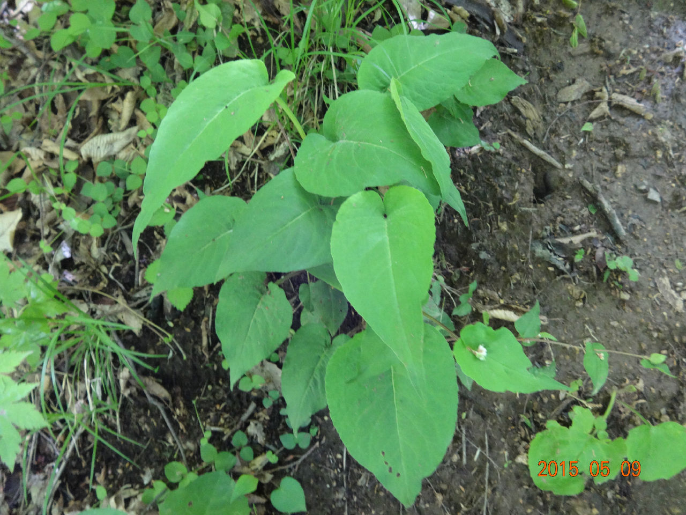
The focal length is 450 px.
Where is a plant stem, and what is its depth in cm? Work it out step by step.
Location: (291, 116)
Endpoints: (278, 97), (304, 139)
Size in the image = √((304 - 278)² + (139 - 97)²) = 49 px
Real size ≈ 3.5 cm
Distance = focal length × real size / size in the image = 450 × 3.5 / 49 = 32.1 cm
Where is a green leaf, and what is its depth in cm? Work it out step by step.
Location: (204, 127)
Endpoints: (133, 245), (262, 63)
Size in the image = √((262 - 133)² + (245 - 63)²) = 223 px
Real size ≈ 13.0 cm
Distance = focal length × real size / size in the image = 450 × 13.0 / 223 = 26.2 cm
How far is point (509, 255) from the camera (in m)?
0.42
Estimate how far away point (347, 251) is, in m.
0.26
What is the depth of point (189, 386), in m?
0.45
